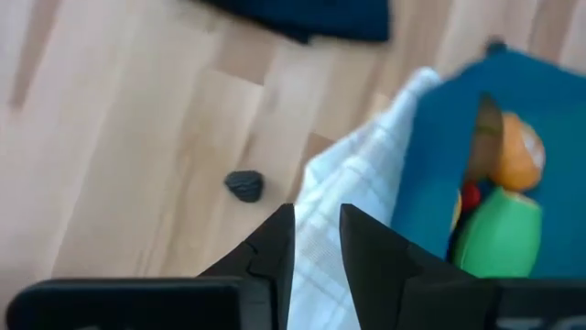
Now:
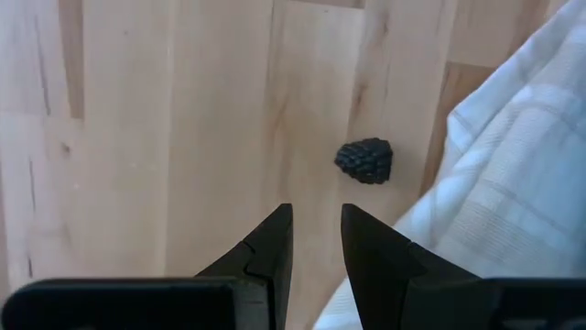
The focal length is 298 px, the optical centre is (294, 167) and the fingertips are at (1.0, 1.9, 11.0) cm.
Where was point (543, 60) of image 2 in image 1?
[363, 144]
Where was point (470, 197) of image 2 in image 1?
[309, 220]
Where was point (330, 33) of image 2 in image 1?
[237, 95]
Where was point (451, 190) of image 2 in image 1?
[300, 214]
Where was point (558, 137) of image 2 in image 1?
[362, 190]
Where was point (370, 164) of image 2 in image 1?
[247, 188]
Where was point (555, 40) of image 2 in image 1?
[369, 134]
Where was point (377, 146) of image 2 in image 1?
[254, 175]
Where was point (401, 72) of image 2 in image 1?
[280, 131]
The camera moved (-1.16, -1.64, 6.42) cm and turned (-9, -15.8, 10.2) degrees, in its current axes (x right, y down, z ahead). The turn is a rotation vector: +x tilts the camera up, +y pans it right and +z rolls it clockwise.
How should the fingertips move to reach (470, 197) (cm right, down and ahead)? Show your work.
In image 1: (309, 220)
Lens distortion: small
With the camera's turn undone = (309, 220) rotated by (9, 15.8, -10.2) degrees = (399, 163)
Parallax in x = 399 − 470 = -71 px
Pixels from centre = 399 − 294 = 105 px
Depth = (focal length × move right − pixels from centre × move ahead) ÷ parallax = (298 × (-1.16) − 105 × 6.42) ÷ (-71) = (-345.68 − 674.1) ÷ (-71) = -1019.78 ÷ (-71) = 14.4 cm
Right of the camera = (x − centre x) × depth ÷ focal length = (470 − 294) × 14.4 ÷ 298 = 8.5 cm
Down from the camera = (y − centre y) × depth ÷ focal length = (197 − 167) × 14.4 ÷ 298 = 1.4 cm
From the fingertips = (right, down, depth) − fingertips = (8.5, 1.4, 14.4) − (1.0, 1.9, 11.0) = (7.5, -0.5, 3.4) cm
Between the fingers? no
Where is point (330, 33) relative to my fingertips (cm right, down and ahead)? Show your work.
In image 1: (237, 95)
Lens distortion: small
With the camera's turn undone = (237, 95) rotated by (9, 15.8, -10.2) degrees = (302, 50)
Parallax in x = 302 − 330 = -28 px
Pixels from centre = 302 − 294 = 8 px
Depth = (focal length × move right − pixels from centre × move ahead) ÷ parallax = (298 × (-1.16) − 8 × 6.42) ÷ (-28) = (-345.68 − 51.36) ÷ (-28) = -397.04 ÷ (-28) = 14.2 cm
Right of the camera = (x − centre x) × depth ÷ focal length = (330 − 294) × 14.2 ÷ 298 = 1.7 cm
Down from the camera = (y − centre y) × depth ÷ focal length = (33 − 167) × 14.2 ÷ 298 = -6.4 cm
From the fingertips = (right, down, depth) − fingertips = (1.7, -6.4, 14.2) − (1.0, 1.9, 11.0) = (0.7, -8.3, 3.2) cm
Between the fingers? no
